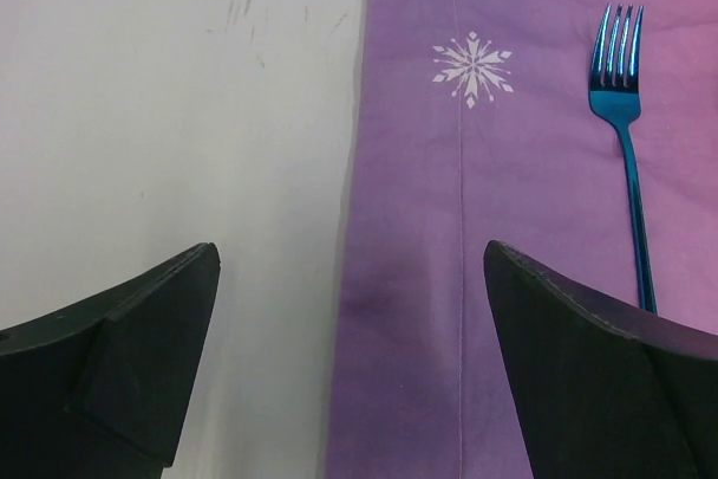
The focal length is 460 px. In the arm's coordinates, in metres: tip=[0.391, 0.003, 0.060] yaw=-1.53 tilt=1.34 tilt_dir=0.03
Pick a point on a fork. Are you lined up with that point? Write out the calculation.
Fork: pixel (614, 77)
Going straight down, the gripper lands at: (347, 287)
Gap right in the picture: about 0.130 m
Gap up in the picture: about 0.103 m
Picture right, in the arm's axes = (cos(yaw), sin(yaw)) = (cos(-1.53), sin(-1.53)) = (0.041, -0.999)
Picture up, in the arm's axes = (-sin(yaw), cos(yaw)) = (0.999, 0.041)
Move = gap right * picture right + gap up * picture up = 0.130 * (0.041, -0.999) + 0.103 * (0.999, 0.041) = (0.108, -0.126) m
Goal = tip + move = (0.391, 0.003) + (0.108, -0.126) = (0.499, -0.123) m
Length of the move = sqrt(0.108^2 + (-0.126)^2) = 0.166 m
Lined up (within 0.02 m)? 0.166 >= 0.02, so no
